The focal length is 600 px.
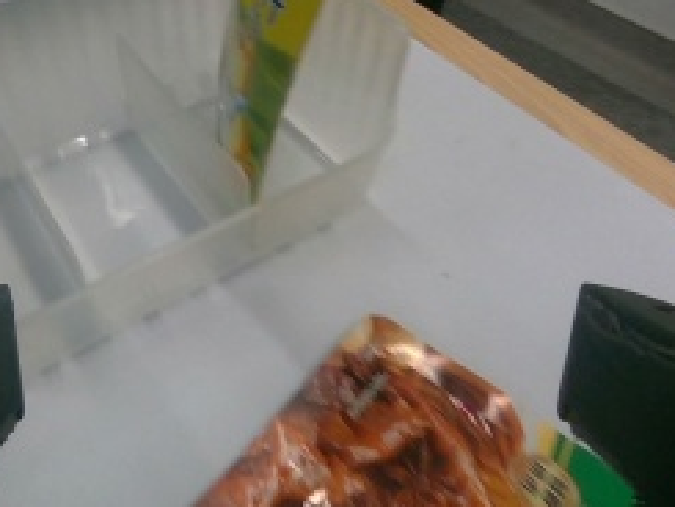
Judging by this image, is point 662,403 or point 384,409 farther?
point 384,409

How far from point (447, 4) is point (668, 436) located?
75.03 inches

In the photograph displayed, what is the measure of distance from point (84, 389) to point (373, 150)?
0.17 m

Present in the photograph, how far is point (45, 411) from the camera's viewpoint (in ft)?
0.76

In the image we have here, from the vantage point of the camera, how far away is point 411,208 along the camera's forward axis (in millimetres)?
329

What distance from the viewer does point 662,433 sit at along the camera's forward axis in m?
0.08

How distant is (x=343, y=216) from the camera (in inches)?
12.54

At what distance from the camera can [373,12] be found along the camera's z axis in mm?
285

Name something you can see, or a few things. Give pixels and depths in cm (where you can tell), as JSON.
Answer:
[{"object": "red snack packet", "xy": [359, 494], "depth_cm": 21.8}, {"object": "clear divided plastic container", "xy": [70, 205]}, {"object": "yellow spouted pouch", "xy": [279, 37], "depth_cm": 21.3}]

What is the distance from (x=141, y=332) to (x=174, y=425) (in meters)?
0.05

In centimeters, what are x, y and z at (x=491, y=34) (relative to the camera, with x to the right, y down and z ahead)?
(40.7, -59.4, 173.2)

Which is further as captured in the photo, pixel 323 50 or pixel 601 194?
pixel 601 194

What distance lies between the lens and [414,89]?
0.40m

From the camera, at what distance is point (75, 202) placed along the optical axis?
30.4 cm

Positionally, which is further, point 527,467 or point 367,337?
point 367,337

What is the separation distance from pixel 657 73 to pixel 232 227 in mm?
1701

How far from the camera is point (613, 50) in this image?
5.632 feet

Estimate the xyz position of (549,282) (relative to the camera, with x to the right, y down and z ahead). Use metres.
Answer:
(0.100, 0.014, 0.308)
